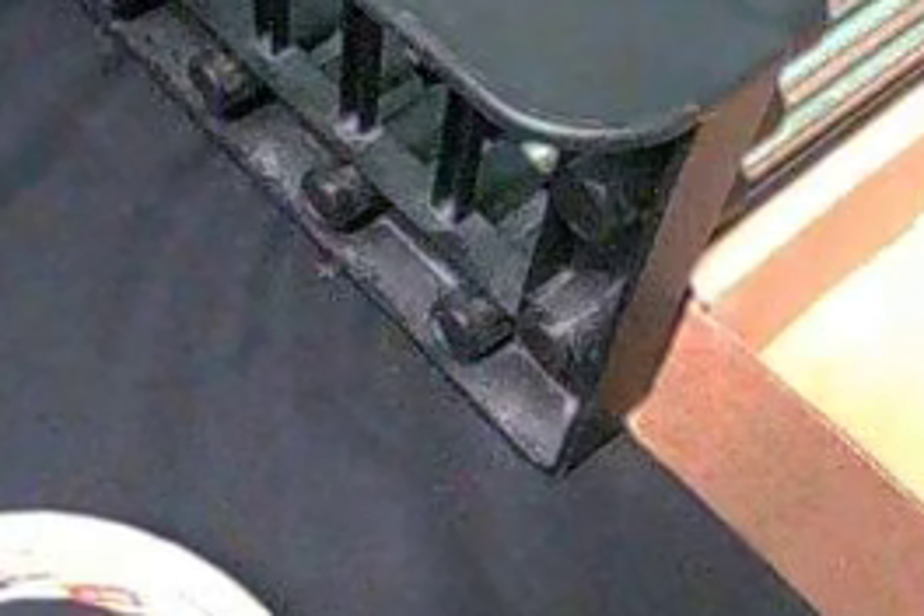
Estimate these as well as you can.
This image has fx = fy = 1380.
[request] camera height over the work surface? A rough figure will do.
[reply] 190 mm
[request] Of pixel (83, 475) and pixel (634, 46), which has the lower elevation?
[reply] pixel (83, 475)
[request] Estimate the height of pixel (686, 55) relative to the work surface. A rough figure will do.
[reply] 88 mm
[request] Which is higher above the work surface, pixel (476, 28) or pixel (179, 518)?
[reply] pixel (476, 28)
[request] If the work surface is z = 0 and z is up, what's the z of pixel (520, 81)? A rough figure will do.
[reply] 87 mm
